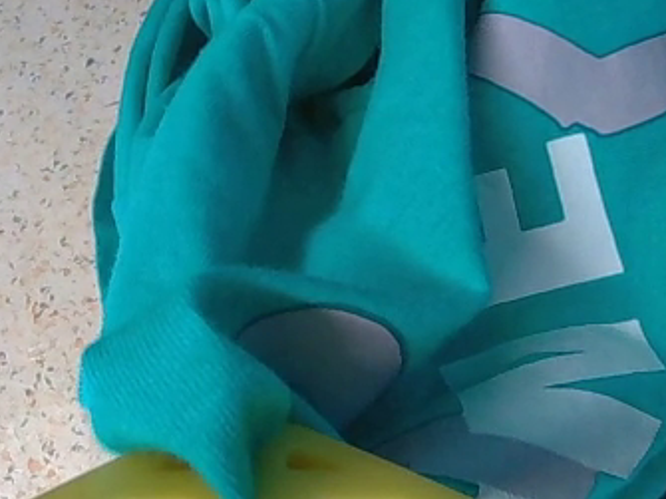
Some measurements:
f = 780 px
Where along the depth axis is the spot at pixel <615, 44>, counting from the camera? approx. 13.2 cm
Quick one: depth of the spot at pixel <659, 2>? approx. 13.8 cm
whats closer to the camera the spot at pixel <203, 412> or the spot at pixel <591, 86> the spot at pixel <203, 412>
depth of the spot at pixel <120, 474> approx. 7.7 cm
